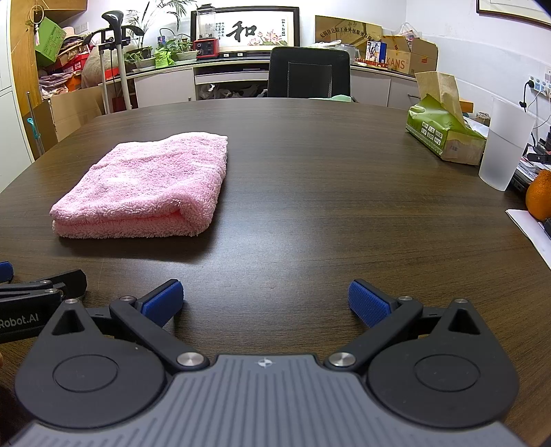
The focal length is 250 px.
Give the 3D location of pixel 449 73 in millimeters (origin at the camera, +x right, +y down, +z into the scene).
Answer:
(1200, -1013, 1147)

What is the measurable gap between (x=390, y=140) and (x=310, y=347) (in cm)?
36.2

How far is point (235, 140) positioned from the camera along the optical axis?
0.344m

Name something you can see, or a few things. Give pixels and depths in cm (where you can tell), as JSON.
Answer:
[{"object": "black office chair", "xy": [308, 72], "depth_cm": 116.7}, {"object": "dark wooden desk", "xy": [309, 172], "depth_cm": 27.1}, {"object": "frosted plastic cup", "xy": [504, 147]}, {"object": "green tissue box", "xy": [445, 134], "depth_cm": 30.2}, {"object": "orange", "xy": [539, 195]}]

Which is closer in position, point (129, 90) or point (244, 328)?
point (244, 328)

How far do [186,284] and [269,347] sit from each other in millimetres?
67

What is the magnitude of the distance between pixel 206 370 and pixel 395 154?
35.8 cm

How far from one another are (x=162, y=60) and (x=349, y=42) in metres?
1.405

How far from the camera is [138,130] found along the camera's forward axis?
41.3 centimetres

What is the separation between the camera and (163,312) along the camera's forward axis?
4.04 inches

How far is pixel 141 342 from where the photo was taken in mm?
65

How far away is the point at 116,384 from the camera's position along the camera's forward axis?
0.044 metres

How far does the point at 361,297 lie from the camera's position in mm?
112

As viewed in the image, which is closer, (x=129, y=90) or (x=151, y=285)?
(x=151, y=285)

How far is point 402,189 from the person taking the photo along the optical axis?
0.248 metres

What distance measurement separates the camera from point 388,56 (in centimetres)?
146.8

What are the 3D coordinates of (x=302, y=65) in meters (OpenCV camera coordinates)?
(0.183, -0.844, 1.147)

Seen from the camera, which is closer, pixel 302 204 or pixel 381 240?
pixel 381 240
